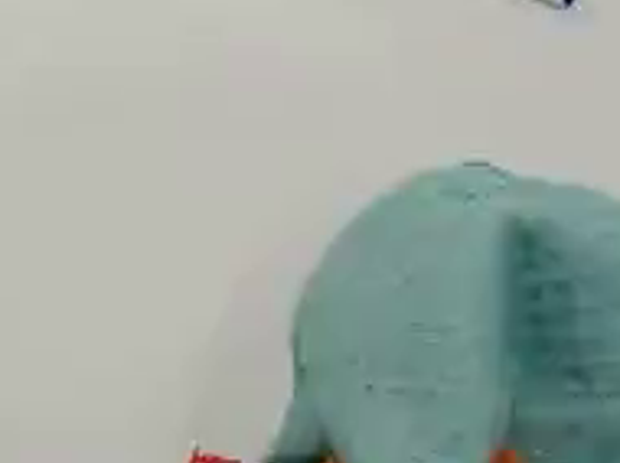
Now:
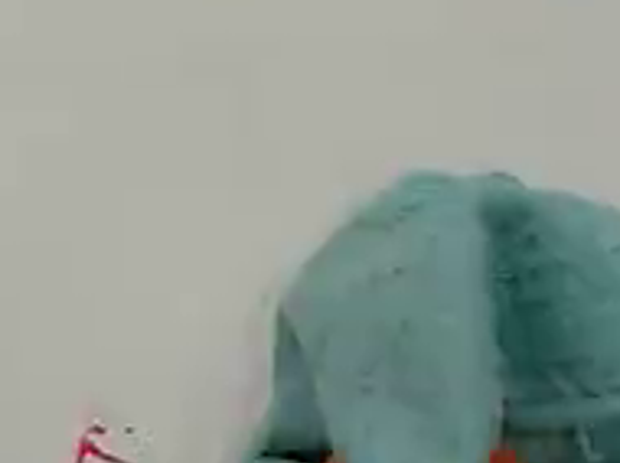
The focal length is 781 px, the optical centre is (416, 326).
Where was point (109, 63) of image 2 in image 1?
[198, 159]
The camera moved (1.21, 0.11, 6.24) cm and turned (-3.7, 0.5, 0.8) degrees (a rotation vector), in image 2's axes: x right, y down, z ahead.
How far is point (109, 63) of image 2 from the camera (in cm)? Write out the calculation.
Match in image 1: (198, 159)
Lens distortion: small
Without the rotation = (198, 159) rotated by (3.7, -0.5, -0.8) degrees = (184, 108)
Parallax in x = 184 - 109 = 75 px
Pixels from centre = 184 - 416 = -232 px
Depth = (focal length * move right - pixels from centre * move ahead) / parallax = (781 * 1.21 - (-232) * 6.24) / 75 = (945.01 - (-1447.68)) / 75 = 2392.69 / 75 = 31.9 cm
